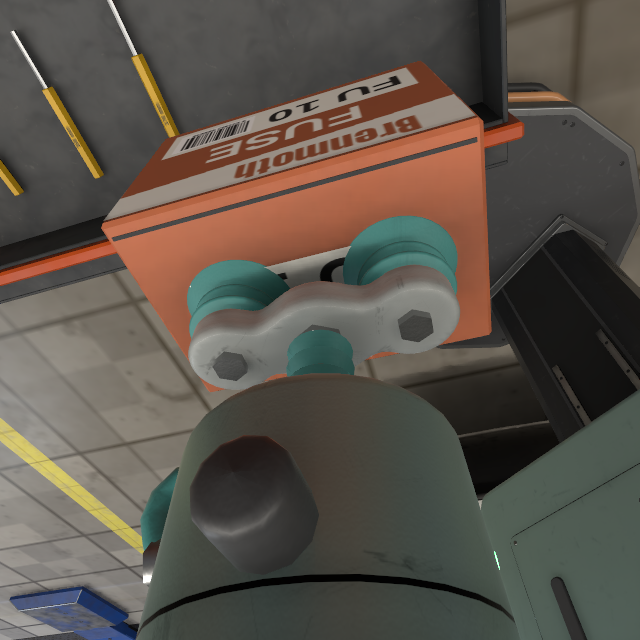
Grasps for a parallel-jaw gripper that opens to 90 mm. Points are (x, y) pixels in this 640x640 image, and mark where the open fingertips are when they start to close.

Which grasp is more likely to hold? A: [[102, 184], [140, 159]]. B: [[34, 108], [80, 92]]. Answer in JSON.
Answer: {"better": "B", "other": "misses"}

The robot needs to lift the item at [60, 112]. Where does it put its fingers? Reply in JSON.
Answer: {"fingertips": [[49, 114], [76, 105]]}

